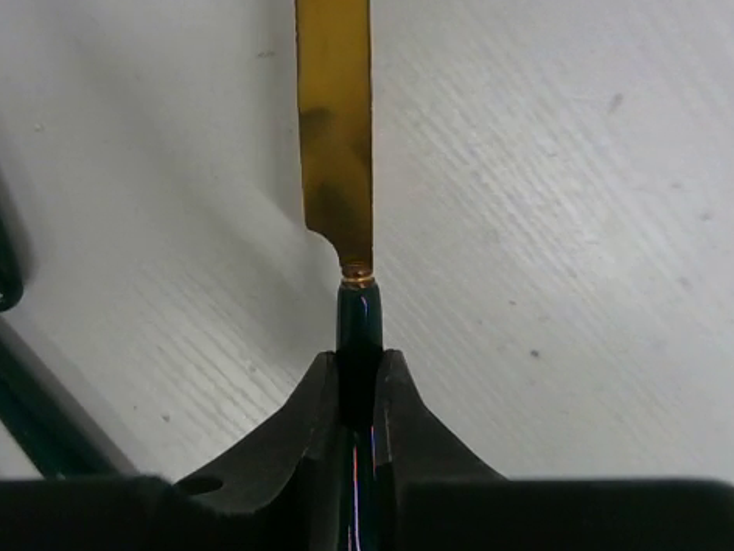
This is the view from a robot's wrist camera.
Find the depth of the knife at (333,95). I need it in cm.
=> Around 13.1 cm.
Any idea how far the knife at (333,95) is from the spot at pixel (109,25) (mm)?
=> Around 62 mm.
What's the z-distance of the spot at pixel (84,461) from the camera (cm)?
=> Around 17.1 cm.
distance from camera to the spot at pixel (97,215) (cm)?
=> Around 16.0 cm.
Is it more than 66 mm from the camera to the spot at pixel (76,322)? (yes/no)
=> Yes.
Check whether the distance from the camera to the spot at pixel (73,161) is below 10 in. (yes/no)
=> Yes.
